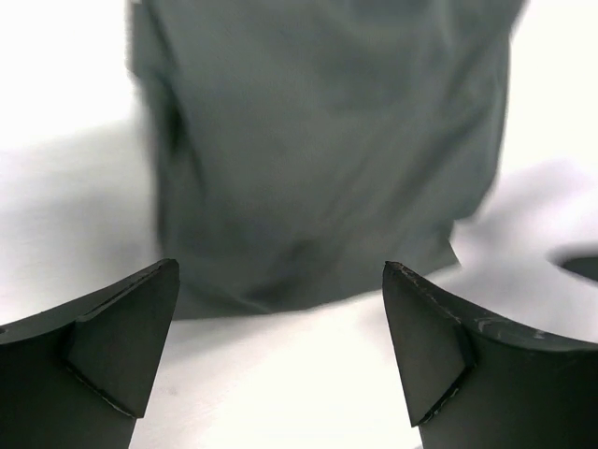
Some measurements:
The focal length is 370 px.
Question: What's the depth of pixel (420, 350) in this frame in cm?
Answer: Looks like 11 cm.

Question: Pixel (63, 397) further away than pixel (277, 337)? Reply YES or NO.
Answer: NO

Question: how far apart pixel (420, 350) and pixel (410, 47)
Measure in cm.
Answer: They're about 19 cm apart.

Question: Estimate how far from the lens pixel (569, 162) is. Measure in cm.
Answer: It's 32 cm away.

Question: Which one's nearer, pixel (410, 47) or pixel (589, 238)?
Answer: Pretty sure it's pixel (410, 47).

